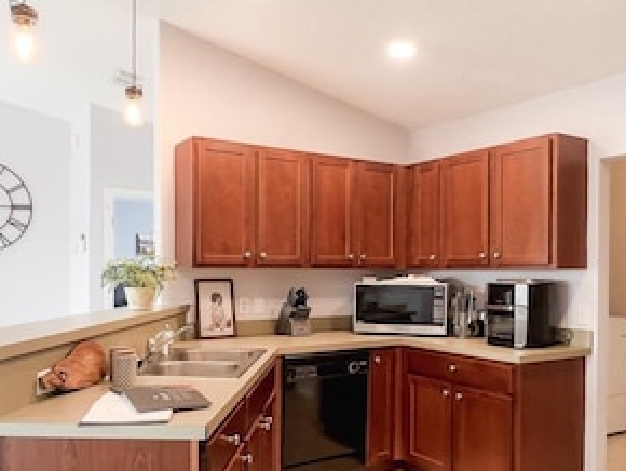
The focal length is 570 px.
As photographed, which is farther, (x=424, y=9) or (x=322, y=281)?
(x=322, y=281)

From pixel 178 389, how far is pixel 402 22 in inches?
89.9

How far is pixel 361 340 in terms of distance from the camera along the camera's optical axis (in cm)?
362

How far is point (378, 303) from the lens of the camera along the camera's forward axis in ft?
12.9

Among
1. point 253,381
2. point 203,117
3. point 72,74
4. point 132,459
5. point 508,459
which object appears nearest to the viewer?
point 132,459

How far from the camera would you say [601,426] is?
3302 millimetres

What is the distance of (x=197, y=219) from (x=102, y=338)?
3.87ft

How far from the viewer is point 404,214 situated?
166 inches

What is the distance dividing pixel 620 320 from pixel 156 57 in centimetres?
397

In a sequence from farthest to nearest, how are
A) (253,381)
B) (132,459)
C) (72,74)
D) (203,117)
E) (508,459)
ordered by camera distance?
1. (72,74)
2. (203,117)
3. (508,459)
4. (253,381)
5. (132,459)

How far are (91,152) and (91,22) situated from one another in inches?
69.4

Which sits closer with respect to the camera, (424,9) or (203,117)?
(424,9)

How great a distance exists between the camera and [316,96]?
4.27m

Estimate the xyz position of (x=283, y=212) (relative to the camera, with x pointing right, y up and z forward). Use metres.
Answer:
(-0.18, 0.12, 3.74)

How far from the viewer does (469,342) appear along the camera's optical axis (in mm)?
3582

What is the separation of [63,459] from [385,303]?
264 centimetres

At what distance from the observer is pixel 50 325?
7.52 ft

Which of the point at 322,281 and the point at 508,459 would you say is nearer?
the point at 508,459

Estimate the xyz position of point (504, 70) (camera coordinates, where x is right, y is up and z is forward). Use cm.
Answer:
(114, 95, 352)

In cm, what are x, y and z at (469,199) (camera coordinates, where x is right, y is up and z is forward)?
(103, 21, 380)

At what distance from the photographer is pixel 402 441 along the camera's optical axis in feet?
11.9

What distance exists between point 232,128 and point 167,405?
8.02ft

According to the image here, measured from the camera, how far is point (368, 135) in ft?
14.8
